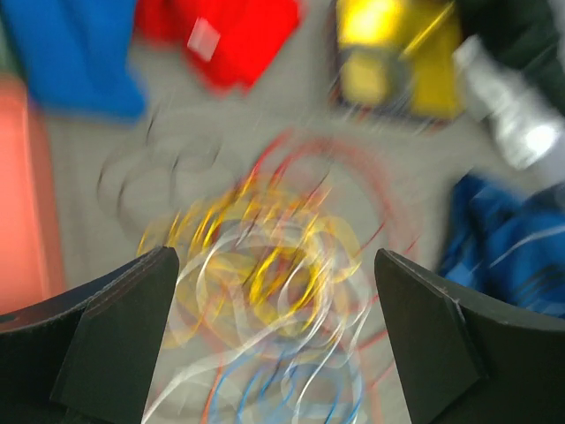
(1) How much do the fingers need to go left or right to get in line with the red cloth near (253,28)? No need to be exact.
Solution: The horizontal offset in the image from the tool tip to the red cloth near (253,28) is 3 centimetres to the left.
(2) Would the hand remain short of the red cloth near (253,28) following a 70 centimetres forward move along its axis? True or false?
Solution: false
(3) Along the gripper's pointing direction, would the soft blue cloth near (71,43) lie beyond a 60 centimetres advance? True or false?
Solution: false
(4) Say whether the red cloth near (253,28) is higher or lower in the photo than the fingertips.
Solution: In the photo, the red cloth near (253,28) appears higher than the fingertips.
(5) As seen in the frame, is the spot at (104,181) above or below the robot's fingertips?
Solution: The spot at (104,181) appears above the robot's fingertips in the frame.
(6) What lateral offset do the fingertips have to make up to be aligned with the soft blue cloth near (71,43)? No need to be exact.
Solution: The left-right offset of the soft blue cloth near (71,43) with respect to the end effector is 19 centimetres to the left.
